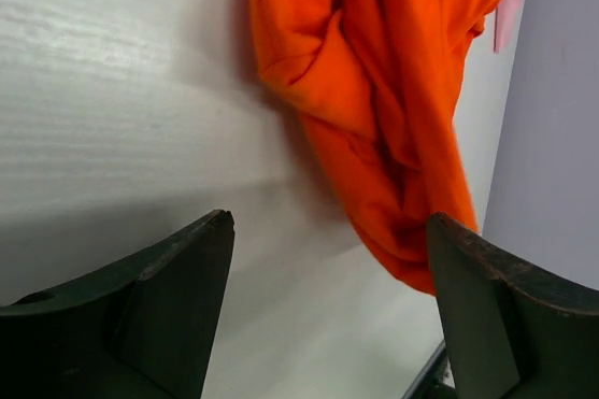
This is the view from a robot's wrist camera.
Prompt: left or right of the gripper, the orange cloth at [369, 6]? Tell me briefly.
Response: Should be right.

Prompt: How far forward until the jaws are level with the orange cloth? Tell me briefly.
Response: Looks like 3.4 inches.

